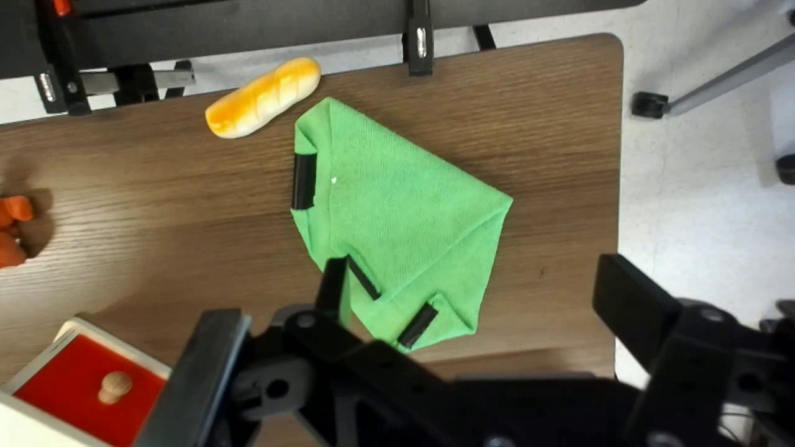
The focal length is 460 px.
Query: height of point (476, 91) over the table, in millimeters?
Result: 0
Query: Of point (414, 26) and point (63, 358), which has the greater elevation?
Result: point (63, 358)
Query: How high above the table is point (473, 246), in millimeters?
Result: 16
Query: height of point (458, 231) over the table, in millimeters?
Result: 16
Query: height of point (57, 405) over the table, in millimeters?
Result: 89
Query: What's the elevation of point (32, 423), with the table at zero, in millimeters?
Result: 120
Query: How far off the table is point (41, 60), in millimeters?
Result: 29
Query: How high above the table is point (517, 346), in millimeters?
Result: 0
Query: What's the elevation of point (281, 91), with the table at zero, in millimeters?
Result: 15
